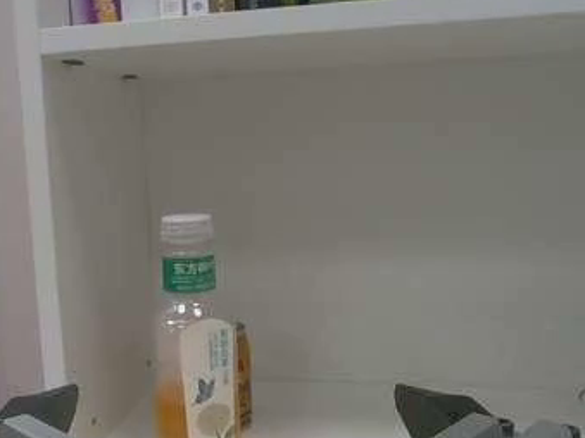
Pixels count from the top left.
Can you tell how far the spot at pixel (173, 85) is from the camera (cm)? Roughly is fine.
69
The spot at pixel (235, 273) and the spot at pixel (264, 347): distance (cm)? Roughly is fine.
9
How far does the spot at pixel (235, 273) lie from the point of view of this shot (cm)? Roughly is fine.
72
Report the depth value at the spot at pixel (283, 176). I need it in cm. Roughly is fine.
70
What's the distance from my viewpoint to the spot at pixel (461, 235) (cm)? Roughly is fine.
69
